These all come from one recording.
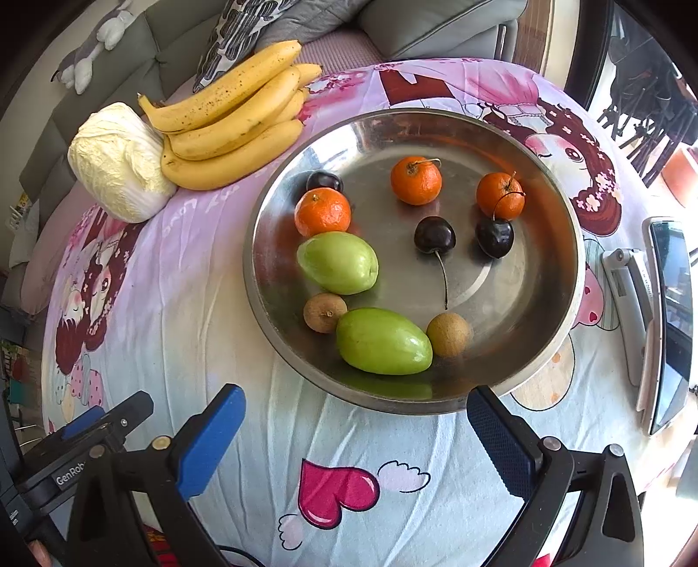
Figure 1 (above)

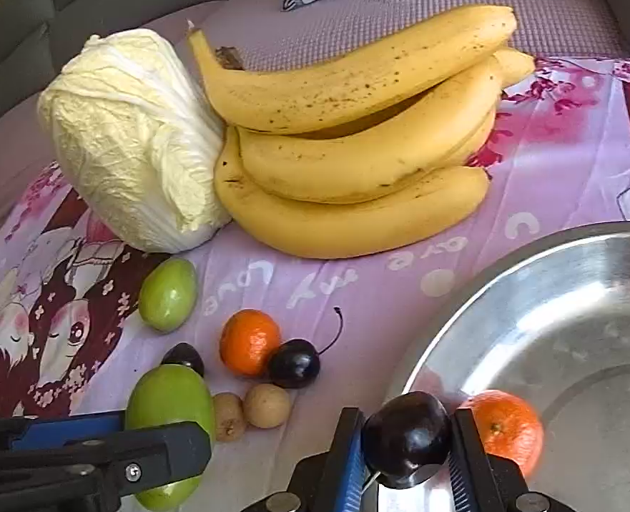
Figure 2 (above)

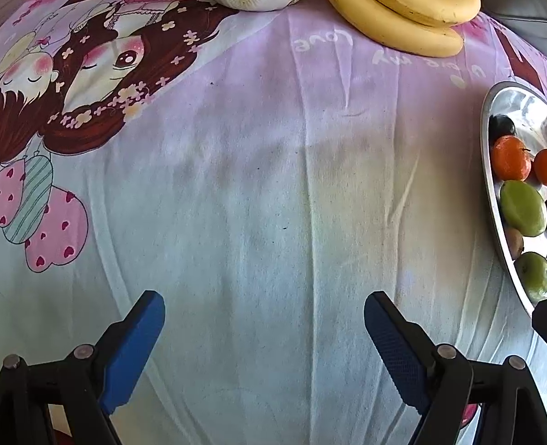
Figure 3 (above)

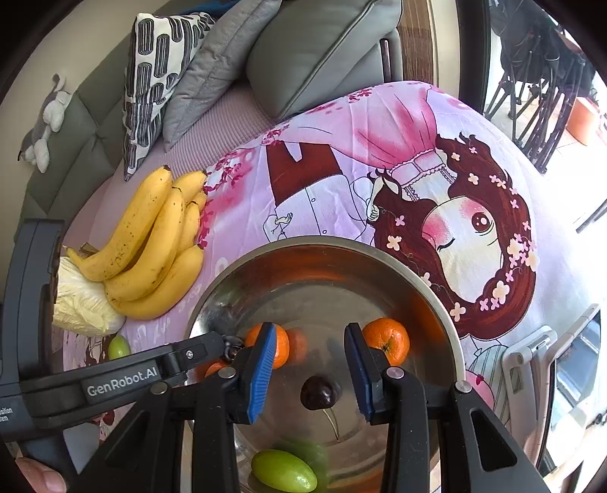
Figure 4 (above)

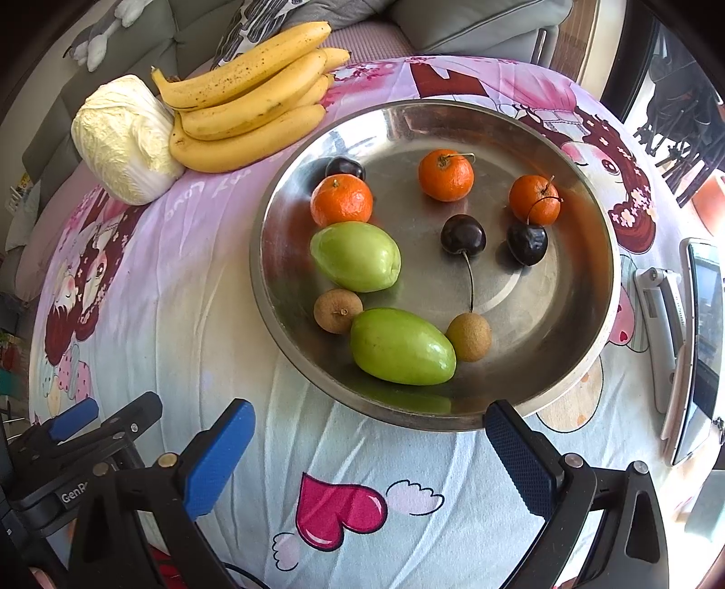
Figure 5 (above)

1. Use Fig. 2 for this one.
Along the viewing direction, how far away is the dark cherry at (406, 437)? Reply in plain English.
Depth: 9.7 cm.
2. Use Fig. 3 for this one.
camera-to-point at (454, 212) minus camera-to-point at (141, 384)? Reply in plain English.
3.5 cm, approximately.
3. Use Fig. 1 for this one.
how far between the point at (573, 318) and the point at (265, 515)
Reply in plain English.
Estimated: 23.6 cm.
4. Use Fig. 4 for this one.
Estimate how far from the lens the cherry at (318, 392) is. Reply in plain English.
I'd estimate 15.3 cm.
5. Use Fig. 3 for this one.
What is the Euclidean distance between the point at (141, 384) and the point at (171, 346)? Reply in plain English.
I get 3.5 cm.
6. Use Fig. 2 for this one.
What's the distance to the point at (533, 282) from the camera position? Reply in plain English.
Roughly 17.8 cm from the viewpoint.
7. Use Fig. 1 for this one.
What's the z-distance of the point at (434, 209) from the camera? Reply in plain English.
18.7 cm from the camera.
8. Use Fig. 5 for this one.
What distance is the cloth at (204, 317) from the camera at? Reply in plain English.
I'd say 18.1 cm.
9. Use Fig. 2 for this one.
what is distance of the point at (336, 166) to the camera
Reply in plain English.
Close to 22.5 cm.
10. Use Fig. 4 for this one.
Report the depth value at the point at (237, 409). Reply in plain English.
6.3 cm or so.
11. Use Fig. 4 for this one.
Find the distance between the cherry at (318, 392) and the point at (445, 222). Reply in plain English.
I get 17.1 cm.
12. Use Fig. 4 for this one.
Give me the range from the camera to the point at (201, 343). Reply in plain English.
15.3 cm.
